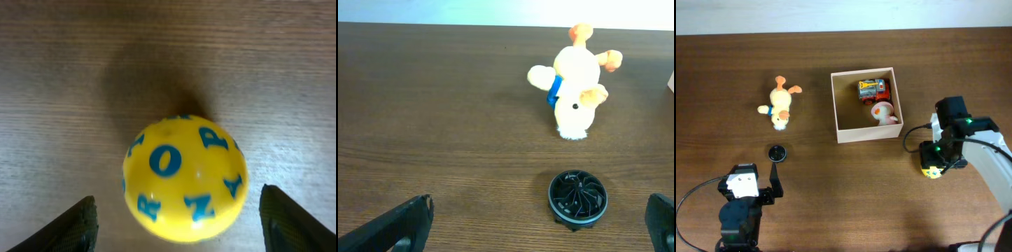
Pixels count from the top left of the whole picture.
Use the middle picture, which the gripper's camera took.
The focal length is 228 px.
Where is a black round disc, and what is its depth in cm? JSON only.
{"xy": [577, 198], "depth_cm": 19.5}
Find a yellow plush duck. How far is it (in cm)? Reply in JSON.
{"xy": [574, 88], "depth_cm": 27.0}
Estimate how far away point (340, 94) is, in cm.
34.3
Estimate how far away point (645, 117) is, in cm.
31.0
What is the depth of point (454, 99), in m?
0.34
